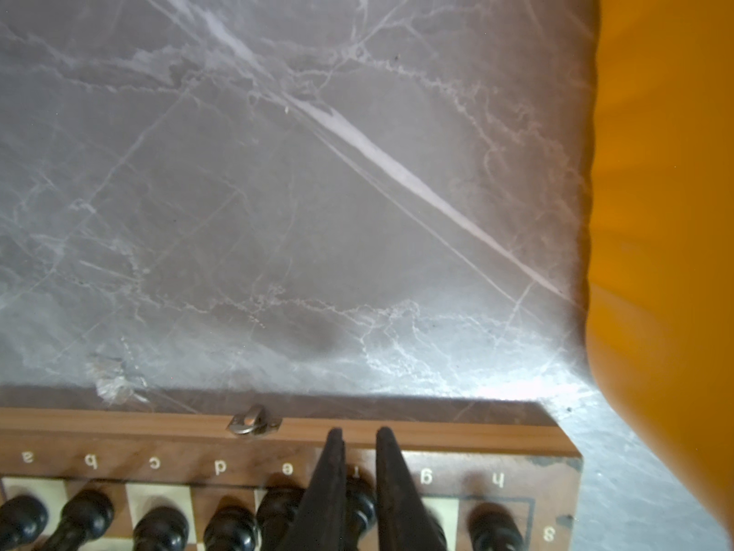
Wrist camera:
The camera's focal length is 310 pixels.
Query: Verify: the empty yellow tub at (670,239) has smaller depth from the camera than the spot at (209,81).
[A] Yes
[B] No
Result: [A]
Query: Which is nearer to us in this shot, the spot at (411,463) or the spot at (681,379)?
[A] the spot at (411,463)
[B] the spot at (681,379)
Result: [B]
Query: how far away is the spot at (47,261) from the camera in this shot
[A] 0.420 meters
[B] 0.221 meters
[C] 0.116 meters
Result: [C]
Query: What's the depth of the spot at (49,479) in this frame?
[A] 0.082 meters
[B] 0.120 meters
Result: [B]
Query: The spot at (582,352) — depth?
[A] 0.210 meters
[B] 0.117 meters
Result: [B]
